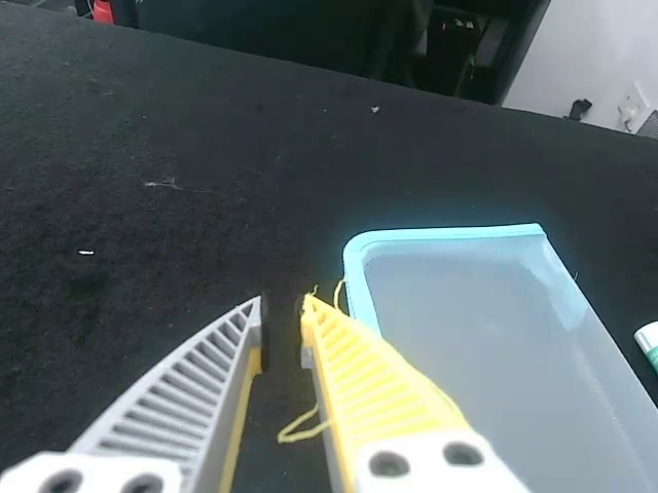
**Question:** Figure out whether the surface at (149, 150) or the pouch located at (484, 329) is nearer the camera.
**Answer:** pouch located at (484, 329)

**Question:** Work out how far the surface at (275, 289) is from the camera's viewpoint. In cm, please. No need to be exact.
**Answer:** 26

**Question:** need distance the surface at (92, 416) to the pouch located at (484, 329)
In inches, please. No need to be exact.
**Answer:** 8

